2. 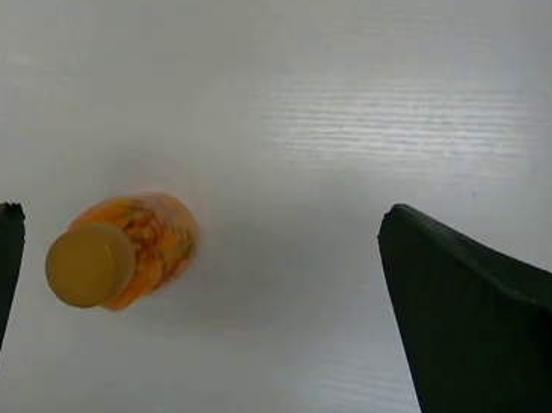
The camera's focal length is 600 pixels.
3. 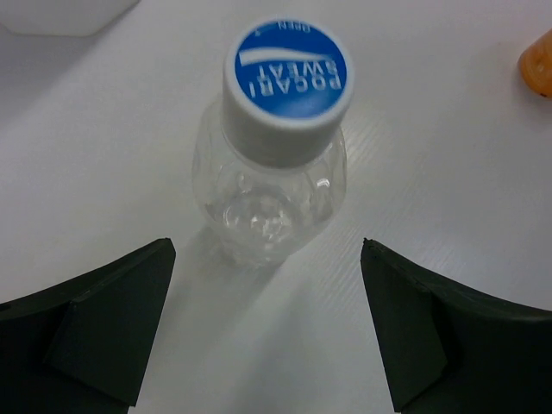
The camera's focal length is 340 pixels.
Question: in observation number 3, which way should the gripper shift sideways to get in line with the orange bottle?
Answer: Right

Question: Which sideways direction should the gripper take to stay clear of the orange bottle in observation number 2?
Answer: Right

